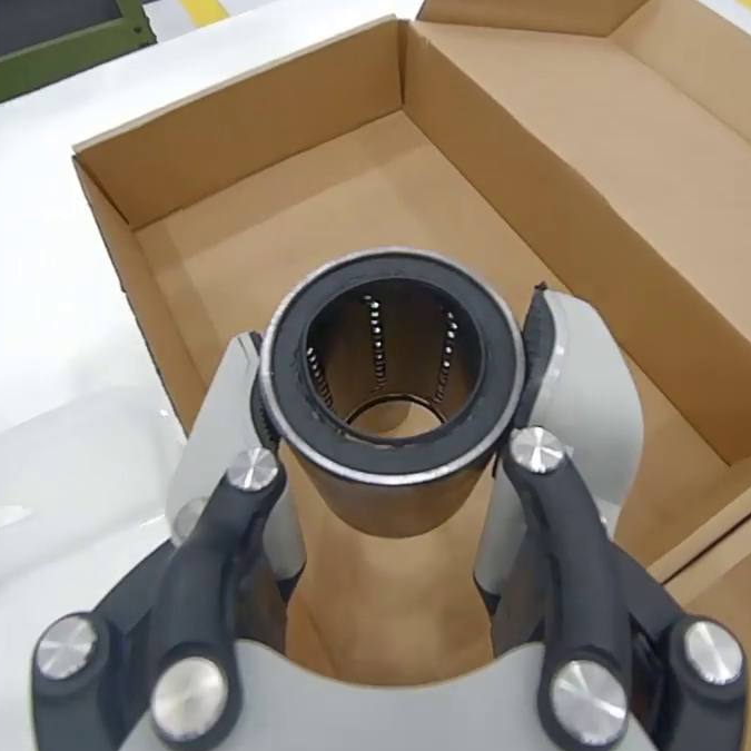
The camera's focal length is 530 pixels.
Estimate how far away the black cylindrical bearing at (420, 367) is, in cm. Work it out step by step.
Real size ≈ 5.1 cm
Opposite edges: (296, 454), (507, 308)
Size in the image = sqrt((507 - 296)^2 + (454 - 308)^2) = 257 px
Depth = focal length * real size / size in the image = 530 * 5.1 / 257 = 10.5 cm
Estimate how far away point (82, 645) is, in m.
0.07
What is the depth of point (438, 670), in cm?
21.3
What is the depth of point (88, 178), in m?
0.28
